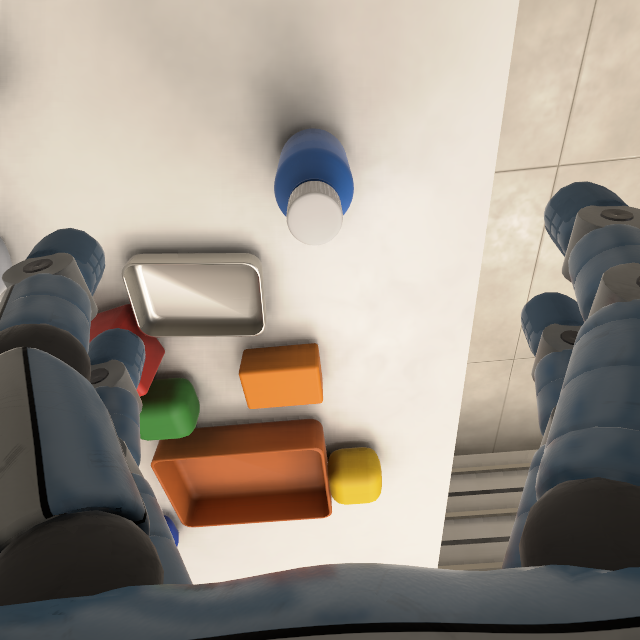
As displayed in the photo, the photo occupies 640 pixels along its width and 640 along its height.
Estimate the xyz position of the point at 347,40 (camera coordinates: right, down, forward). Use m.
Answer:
(0.014, -0.144, 0.213)

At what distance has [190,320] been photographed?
30.8 cm

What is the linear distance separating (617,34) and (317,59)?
3.152 feet

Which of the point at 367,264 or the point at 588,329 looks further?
the point at 367,264

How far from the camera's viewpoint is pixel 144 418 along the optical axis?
1.032ft

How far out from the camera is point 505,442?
1561 mm

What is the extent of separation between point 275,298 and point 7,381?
9.42 inches

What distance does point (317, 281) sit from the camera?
294mm

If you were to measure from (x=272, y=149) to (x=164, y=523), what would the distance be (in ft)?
0.689

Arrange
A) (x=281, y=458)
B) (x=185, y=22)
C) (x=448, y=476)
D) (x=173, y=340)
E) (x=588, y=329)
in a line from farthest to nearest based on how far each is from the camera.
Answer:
1. (x=448, y=476)
2. (x=281, y=458)
3. (x=173, y=340)
4. (x=185, y=22)
5. (x=588, y=329)

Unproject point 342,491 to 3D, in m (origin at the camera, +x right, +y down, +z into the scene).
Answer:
(0.020, 0.155, 0.375)

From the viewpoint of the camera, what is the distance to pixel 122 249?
277mm

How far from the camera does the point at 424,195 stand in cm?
26.0

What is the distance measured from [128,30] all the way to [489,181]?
21.5cm

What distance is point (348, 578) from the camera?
3.7 cm

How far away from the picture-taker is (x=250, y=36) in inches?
8.30

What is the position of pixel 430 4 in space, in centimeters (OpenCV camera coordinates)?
(5.5, -15.6, 20.5)

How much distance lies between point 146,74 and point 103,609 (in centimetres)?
25.2

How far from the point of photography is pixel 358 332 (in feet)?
1.053

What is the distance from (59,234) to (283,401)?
22.6 cm

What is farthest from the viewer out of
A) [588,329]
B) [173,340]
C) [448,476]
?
[448,476]

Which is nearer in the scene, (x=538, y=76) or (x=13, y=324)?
(x=13, y=324)

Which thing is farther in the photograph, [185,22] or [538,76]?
[538,76]
